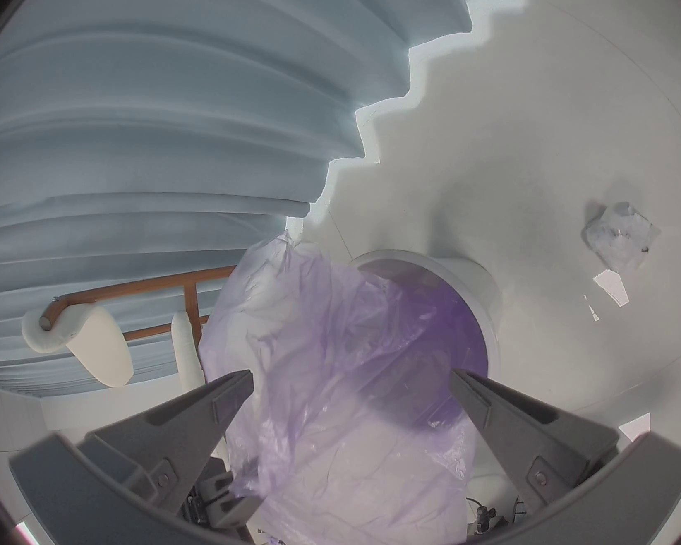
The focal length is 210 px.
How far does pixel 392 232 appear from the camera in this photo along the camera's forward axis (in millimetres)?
476

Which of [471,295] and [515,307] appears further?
[515,307]

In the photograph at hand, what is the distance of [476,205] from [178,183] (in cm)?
57.0

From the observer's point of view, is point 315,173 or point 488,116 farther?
point 315,173

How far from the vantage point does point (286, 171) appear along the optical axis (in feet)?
1.639

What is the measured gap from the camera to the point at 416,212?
425 millimetres

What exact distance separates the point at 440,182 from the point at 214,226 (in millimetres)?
588

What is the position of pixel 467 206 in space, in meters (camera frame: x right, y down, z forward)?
(0.233, -0.122, 0.346)

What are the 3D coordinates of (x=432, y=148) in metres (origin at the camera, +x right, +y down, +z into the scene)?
(0.183, -0.250, 0.370)

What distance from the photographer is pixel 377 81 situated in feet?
1.153

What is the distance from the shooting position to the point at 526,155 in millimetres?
248

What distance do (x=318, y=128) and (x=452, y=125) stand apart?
262 millimetres

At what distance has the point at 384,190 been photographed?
472mm

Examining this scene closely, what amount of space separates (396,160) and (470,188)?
0.585 feet

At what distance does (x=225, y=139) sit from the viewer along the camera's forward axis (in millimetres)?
363

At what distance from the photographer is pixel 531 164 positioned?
0.246 meters

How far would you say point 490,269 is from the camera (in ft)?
1.091

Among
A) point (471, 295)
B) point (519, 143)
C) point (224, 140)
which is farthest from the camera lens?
point (224, 140)

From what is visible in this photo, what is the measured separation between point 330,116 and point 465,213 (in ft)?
1.086

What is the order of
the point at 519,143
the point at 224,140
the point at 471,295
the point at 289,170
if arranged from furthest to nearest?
the point at 289,170
the point at 224,140
the point at 519,143
the point at 471,295

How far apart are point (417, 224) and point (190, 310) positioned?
1.796 ft

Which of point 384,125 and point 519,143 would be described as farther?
point 384,125

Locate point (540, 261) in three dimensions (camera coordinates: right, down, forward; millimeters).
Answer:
(325, -16, 265)
